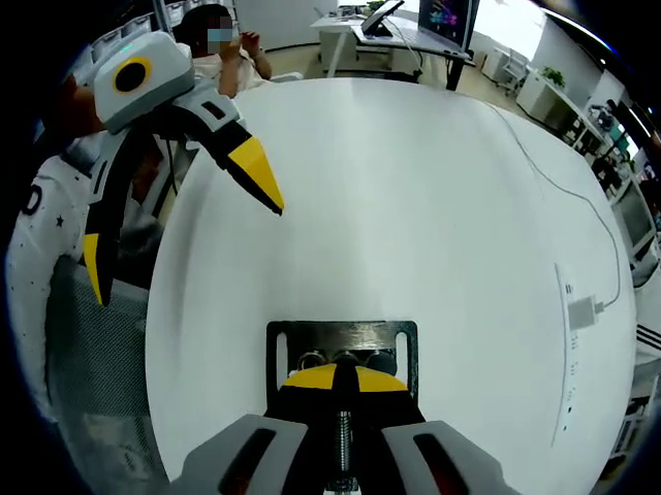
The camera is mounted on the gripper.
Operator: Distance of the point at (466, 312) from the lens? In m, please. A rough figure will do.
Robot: 0.19
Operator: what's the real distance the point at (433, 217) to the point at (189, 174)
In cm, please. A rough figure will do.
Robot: 36
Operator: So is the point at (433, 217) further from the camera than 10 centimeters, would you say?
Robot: yes
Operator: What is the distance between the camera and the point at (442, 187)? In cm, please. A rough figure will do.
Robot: 24
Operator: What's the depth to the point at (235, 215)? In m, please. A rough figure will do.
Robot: 0.24
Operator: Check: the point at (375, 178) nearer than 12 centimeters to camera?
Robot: no
